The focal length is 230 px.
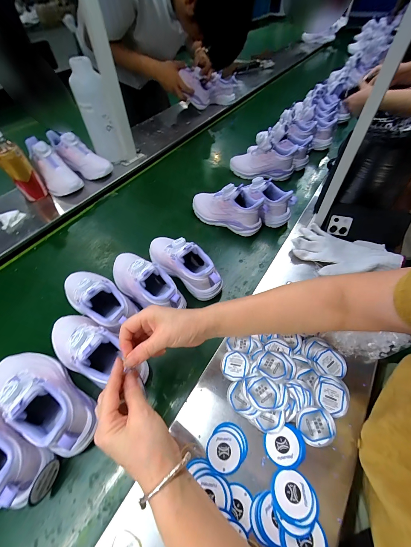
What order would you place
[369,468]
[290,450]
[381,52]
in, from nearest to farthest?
[369,468]
[290,450]
[381,52]

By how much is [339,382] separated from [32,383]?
0.450 meters

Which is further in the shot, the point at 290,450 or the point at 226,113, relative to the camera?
the point at 226,113

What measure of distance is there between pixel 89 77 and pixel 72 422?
0.794 meters

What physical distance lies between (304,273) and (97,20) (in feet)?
2.404

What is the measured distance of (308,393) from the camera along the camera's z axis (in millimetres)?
347

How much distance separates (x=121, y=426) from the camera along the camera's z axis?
9.37 inches

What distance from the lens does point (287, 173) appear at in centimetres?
74.1

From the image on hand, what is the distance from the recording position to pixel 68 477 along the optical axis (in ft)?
1.088

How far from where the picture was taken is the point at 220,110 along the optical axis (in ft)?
3.742

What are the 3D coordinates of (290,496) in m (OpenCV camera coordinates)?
(0.105, 0.275, 0.281)

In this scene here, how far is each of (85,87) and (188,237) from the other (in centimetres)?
49.5

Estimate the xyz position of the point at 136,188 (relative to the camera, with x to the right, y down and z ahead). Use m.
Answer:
(-0.225, -0.277, 0.745)

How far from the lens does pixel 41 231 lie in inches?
23.96

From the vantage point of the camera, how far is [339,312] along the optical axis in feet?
1.012

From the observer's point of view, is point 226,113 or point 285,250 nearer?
point 285,250

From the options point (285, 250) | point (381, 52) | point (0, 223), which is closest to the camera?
point (285, 250)

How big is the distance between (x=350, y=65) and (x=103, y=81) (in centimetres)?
114.8

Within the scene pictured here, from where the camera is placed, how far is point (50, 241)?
23.71 inches

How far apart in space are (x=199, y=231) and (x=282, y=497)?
53.0 cm

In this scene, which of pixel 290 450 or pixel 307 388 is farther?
pixel 307 388

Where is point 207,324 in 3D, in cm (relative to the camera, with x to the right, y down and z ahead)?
(0.3, 6.9, 30.6)

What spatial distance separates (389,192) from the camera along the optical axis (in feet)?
1.641
